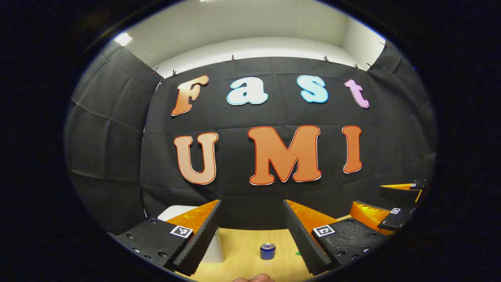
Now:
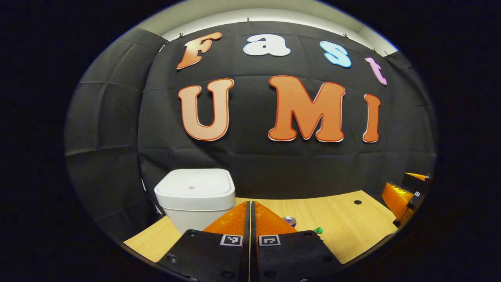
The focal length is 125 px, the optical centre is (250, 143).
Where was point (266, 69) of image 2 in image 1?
[246, 120]
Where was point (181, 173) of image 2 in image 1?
[178, 208]
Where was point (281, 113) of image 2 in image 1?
[259, 162]
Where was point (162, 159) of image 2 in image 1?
[162, 195]
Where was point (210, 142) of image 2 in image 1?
[202, 185]
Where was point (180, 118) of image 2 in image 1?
[176, 163]
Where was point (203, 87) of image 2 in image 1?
[194, 138]
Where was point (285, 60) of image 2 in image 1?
[263, 108]
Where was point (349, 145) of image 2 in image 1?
[329, 179]
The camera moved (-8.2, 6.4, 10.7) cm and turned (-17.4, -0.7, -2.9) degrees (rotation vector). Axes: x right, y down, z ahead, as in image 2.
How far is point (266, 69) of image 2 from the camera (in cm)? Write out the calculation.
Match in image 1: (246, 120)
Lens distortion: too large to triangulate
Estimated depth: about 50.6 cm
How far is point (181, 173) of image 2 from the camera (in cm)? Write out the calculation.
Match in image 1: (178, 208)
Lens distortion: too large to triangulate
Estimated depth: about 40.9 cm
